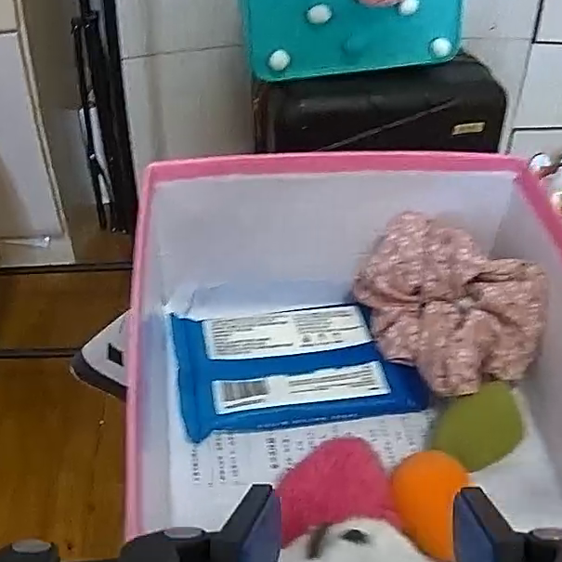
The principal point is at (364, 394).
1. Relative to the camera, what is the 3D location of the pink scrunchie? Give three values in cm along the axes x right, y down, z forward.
5.1, -1.3, 35.3
